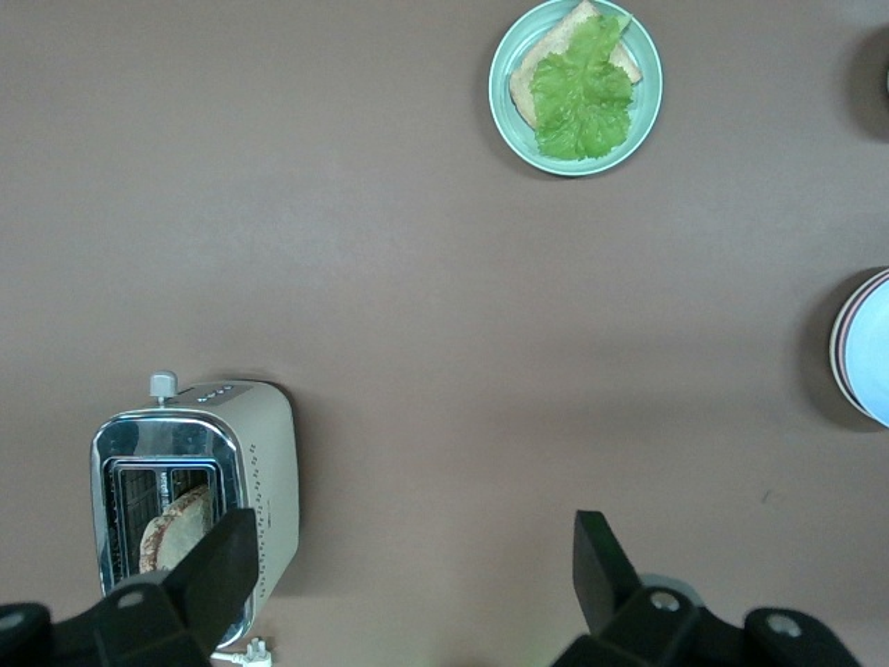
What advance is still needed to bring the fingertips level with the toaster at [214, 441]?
13.6 inches

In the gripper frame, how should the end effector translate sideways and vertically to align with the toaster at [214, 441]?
left 8.5 inches, down 2.6 inches

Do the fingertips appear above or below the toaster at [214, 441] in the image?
below

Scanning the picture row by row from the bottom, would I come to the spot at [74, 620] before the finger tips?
yes

